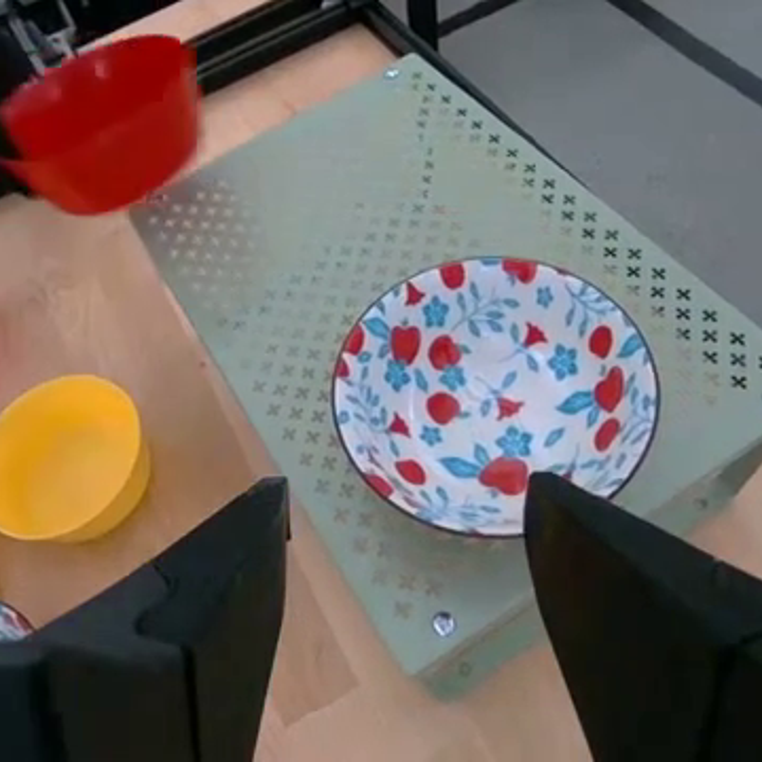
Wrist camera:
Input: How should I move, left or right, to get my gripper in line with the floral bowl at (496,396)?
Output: Hmm, right.
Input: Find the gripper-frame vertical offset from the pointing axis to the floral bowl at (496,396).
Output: It's 5.6 cm down in the gripper's frame.
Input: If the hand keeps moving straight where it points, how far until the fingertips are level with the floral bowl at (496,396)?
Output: Around 18.9 cm to go.
